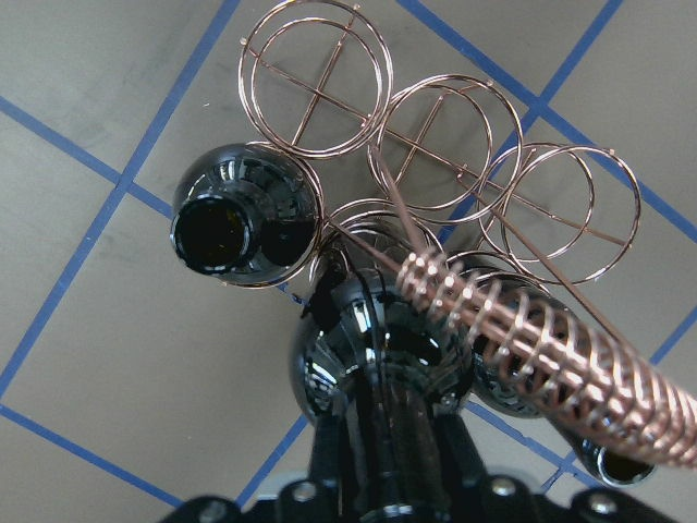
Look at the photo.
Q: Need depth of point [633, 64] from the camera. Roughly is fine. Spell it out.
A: forty centimetres
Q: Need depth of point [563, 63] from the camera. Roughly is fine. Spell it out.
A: thirty-nine centimetres
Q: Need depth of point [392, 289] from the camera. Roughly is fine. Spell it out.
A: nineteen centimetres
